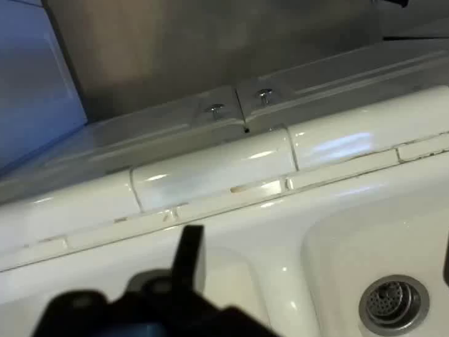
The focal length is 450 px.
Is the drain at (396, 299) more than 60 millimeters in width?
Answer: yes
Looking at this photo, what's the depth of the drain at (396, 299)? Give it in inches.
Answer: 28.4 inches or so.
